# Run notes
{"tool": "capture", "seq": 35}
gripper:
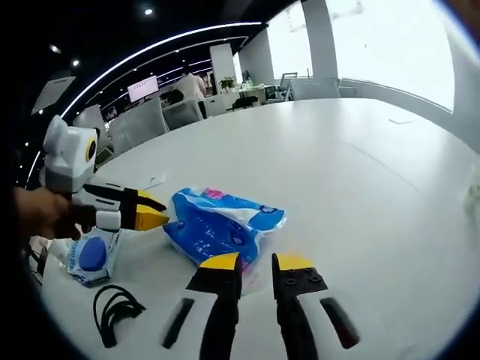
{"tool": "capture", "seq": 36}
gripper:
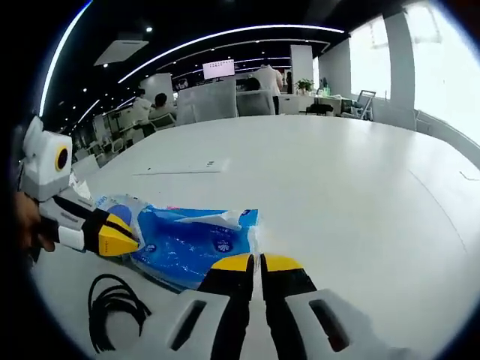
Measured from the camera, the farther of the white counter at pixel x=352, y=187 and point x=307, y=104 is point x=307, y=104.
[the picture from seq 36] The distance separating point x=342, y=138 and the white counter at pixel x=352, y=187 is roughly 29cm.
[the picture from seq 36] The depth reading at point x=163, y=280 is 12cm.
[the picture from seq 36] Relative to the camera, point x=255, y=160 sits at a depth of 36cm.
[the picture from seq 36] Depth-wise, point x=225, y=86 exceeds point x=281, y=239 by 74cm.
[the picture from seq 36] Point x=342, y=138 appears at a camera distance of 46cm.
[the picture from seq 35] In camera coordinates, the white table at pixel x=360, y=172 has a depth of 26cm.
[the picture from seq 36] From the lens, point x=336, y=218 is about 20cm away.
